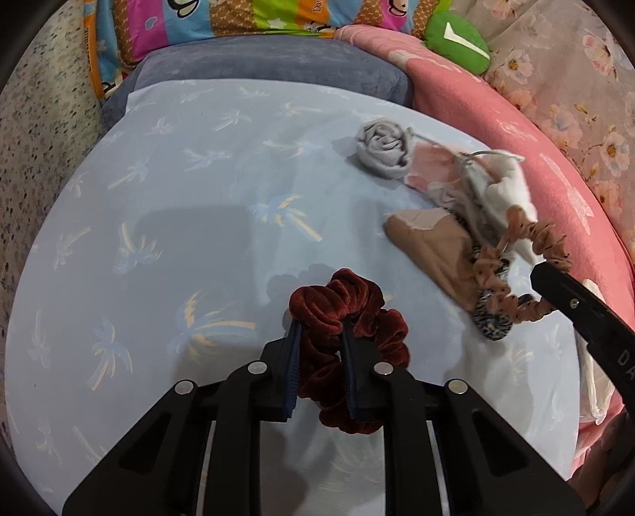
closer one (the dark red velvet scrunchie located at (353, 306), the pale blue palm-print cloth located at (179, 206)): The dark red velvet scrunchie.
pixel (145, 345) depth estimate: 11 cm.
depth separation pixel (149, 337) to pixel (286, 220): 6 cm.
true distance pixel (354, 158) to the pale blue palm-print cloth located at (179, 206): 17 cm.
